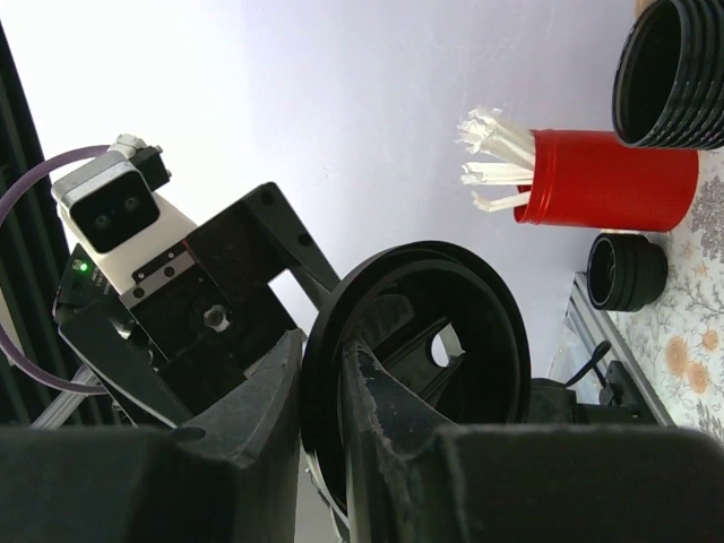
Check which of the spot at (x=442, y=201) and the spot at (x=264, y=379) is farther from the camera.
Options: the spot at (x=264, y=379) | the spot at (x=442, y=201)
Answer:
the spot at (x=442, y=201)
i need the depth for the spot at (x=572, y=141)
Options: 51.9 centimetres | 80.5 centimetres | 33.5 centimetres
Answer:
51.9 centimetres
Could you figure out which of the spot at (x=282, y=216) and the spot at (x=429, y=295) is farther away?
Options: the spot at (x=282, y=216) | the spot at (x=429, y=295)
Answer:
the spot at (x=282, y=216)
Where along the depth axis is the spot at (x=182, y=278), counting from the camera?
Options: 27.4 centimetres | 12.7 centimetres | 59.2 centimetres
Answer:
27.4 centimetres
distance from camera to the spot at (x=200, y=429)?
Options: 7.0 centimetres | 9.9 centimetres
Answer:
7.0 centimetres
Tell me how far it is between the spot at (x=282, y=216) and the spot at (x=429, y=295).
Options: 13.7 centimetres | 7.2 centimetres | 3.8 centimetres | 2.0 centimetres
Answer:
13.7 centimetres
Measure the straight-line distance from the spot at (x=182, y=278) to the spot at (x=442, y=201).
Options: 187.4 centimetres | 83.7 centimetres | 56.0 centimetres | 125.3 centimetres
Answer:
56.0 centimetres
